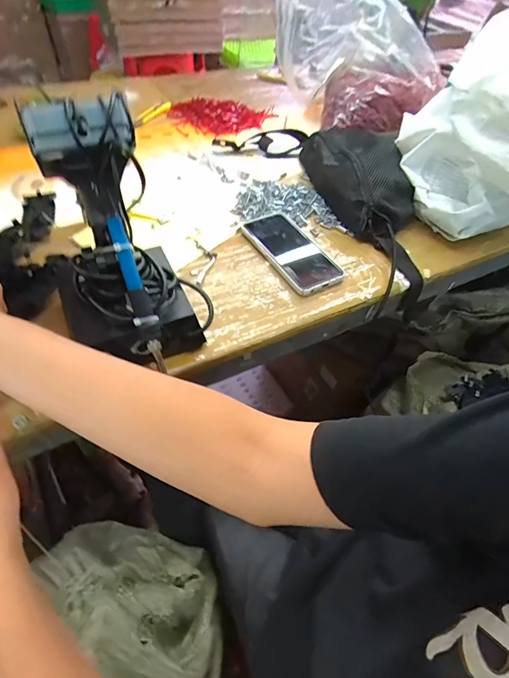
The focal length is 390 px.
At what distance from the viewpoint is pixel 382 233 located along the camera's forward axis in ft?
1.89

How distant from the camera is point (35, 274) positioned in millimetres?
491

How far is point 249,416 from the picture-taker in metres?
0.26

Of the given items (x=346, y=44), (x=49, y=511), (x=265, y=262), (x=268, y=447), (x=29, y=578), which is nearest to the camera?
(x=268, y=447)

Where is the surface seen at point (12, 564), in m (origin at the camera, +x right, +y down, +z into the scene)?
(-0.166, 0.155, 0.265)

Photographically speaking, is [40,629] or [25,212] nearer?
[40,629]

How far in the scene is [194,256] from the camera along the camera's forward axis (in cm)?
55.2

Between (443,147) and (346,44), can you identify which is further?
(346,44)

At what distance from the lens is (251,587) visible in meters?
0.49

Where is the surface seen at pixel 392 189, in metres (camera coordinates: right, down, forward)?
(0.218, -0.237, 0.610)

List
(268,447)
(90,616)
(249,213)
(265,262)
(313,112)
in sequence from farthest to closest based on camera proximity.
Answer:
1. (313,112)
2. (249,213)
3. (265,262)
4. (90,616)
5. (268,447)

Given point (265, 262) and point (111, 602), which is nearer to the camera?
point (111, 602)

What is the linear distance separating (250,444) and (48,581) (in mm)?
452

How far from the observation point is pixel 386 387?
1.03 meters

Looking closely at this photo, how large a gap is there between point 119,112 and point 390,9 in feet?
2.25

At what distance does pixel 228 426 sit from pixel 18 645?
0.622 ft

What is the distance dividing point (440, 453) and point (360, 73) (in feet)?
2.68

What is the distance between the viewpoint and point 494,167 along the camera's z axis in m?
0.53

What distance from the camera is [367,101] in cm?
75.0

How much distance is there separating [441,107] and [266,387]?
92.4 cm

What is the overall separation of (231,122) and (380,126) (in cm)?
30.6

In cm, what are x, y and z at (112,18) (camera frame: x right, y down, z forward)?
(-75.0, -168.8, 203.3)

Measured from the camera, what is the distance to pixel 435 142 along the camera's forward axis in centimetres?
59.2
